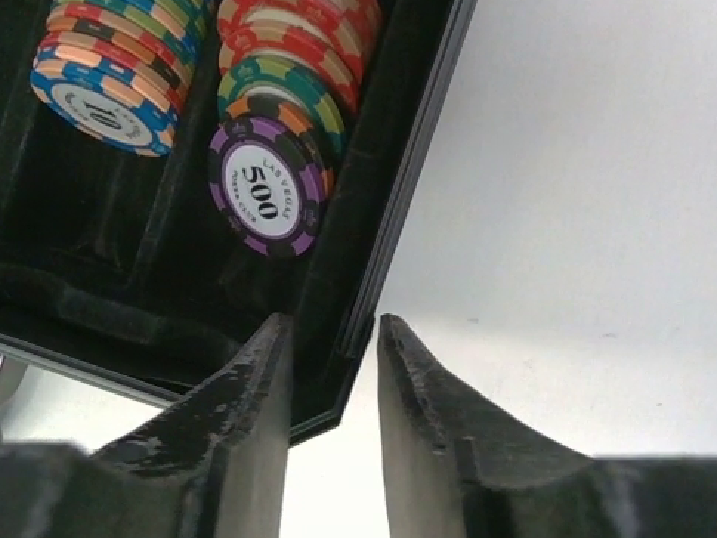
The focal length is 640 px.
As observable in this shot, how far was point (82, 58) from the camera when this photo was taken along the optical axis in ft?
0.492

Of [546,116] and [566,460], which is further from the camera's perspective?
[546,116]

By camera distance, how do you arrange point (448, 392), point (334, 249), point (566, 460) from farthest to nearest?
point (334, 249)
point (448, 392)
point (566, 460)

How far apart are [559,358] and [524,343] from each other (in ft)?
0.038

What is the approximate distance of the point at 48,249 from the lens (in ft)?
0.604

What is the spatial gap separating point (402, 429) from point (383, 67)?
0.096m

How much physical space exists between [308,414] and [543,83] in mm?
120

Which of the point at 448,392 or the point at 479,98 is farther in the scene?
the point at 479,98

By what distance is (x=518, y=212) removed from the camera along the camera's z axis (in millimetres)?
194

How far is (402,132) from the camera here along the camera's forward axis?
157 mm

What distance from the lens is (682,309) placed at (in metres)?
0.195

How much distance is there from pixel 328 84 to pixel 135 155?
0.067 meters

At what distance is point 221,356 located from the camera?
0.519 ft

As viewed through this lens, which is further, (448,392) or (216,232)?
(216,232)

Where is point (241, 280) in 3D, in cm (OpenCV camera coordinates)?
(-3.5, 0.3, 18.8)

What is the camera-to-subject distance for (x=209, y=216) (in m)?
0.184

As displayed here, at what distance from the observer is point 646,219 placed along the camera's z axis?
194mm

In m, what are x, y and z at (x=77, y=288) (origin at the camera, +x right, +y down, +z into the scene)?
(-0.071, 0.005, 0.159)

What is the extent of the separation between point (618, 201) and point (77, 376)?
0.158m

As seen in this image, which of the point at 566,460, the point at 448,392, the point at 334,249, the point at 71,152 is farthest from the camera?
the point at 71,152

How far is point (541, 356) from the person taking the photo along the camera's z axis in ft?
0.646

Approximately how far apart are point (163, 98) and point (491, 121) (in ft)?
0.314

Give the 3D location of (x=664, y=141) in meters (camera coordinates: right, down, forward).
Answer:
(0.092, -0.039, 0.192)
